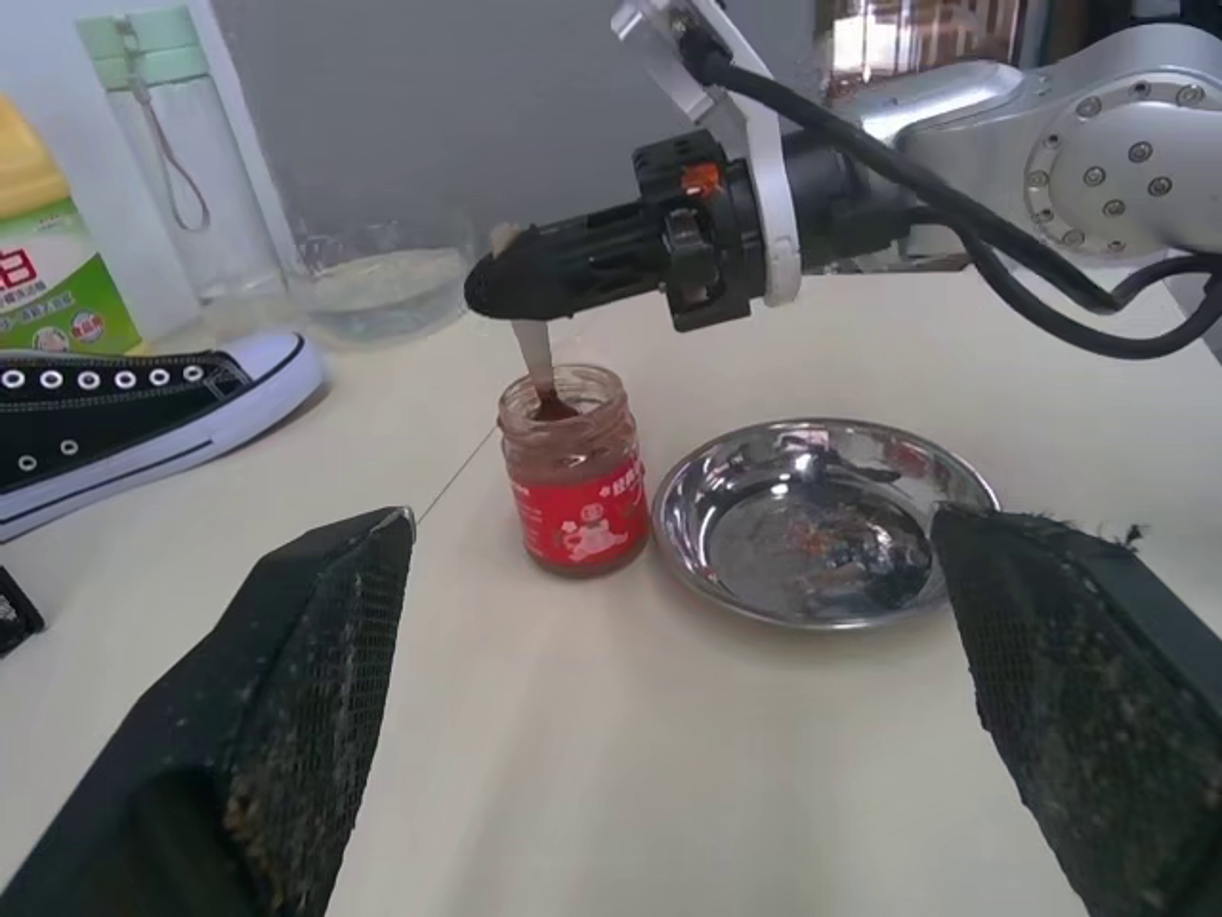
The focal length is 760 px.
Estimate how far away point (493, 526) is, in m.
0.372
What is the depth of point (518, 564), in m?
0.345
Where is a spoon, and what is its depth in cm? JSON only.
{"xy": [535, 358], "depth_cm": 30.3}
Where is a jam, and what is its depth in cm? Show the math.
Pixel: (573, 470)
Opposite edges: (555, 378), (600, 574)
Size in the image = √((600 − 555)² + (574 − 378)²) = 201 px
True size ≈ 8.6 cm
Depth = focal length × true size ÷ size in the image = 760 × 8.6 ÷ 201 = 32.5 cm
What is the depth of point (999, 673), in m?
0.084
